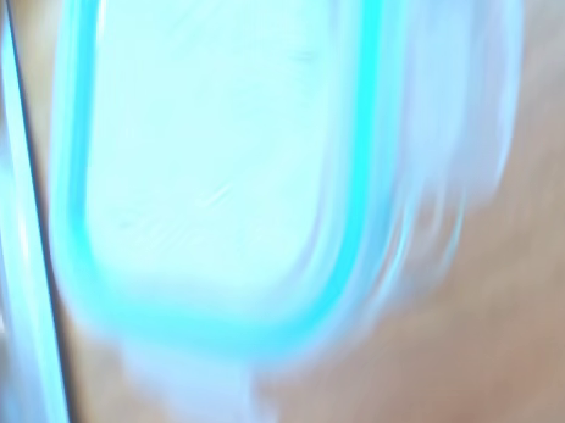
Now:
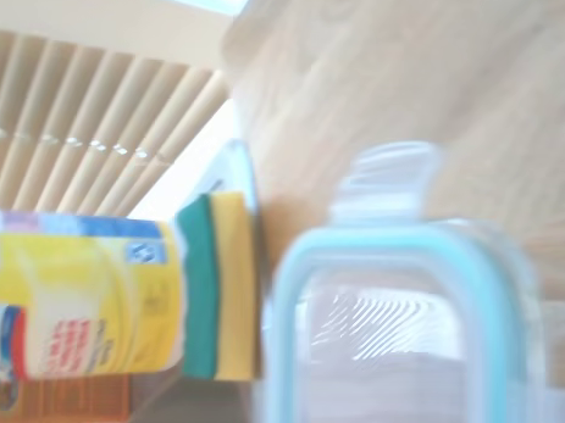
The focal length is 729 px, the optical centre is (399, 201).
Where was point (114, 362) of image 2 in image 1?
out of view
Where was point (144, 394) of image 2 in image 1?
out of view
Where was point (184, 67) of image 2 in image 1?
out of view
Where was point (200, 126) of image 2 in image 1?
out of view
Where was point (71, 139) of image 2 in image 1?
out of view
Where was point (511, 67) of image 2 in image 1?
out of view
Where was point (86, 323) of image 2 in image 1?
out of view
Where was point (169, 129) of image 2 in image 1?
out of view
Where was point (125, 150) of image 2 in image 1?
out of view
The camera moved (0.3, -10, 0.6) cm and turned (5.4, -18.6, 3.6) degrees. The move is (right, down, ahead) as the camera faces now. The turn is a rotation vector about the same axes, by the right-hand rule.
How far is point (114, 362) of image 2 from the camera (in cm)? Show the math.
Same point in image 1: out of view, so can't triangulate
Estimated depth ≈ 46.7 cm
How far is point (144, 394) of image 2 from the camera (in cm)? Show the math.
Same point in image 1: out of view, so can't triangulate
Estimated depth ≈ 56.0 cm
